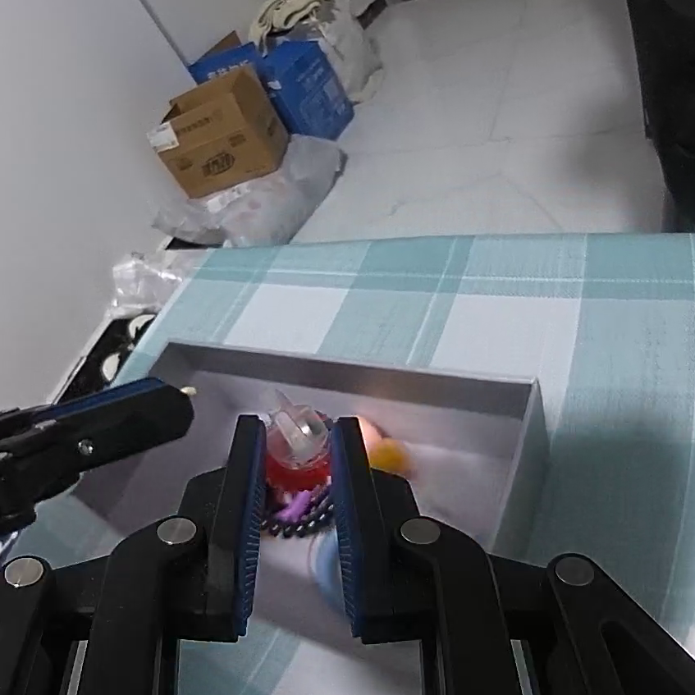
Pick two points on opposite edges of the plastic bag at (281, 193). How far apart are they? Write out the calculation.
Actual size ≈ 42.7 cm
Edge pixels: (192, 241), (344, 160)
Size in the image = √((344 − 192)² + (241 − 160)²) = 172 px
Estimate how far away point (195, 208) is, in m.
1.21
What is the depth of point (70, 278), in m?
1.08
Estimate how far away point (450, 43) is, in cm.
155.5
